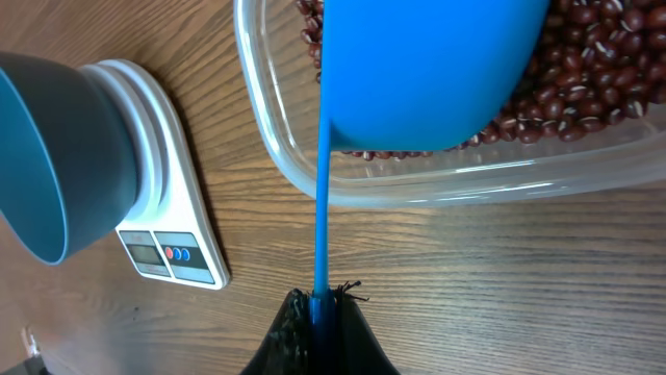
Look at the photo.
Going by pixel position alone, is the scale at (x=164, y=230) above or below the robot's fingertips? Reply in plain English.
The scale at (x=164, y=230) appears above the robot's fingertips in the image.
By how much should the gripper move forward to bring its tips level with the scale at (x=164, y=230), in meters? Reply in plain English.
0.199 m in the pointing direction.
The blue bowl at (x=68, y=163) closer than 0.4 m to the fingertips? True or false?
True
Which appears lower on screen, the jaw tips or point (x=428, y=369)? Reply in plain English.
Point (x=428, y=369) is lower in the shot.
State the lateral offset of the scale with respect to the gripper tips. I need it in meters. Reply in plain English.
Just about 0.158 m to the left.
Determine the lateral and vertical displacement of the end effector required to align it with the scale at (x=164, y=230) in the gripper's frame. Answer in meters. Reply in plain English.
It's 0.158 m to the left and 0.100 m down.
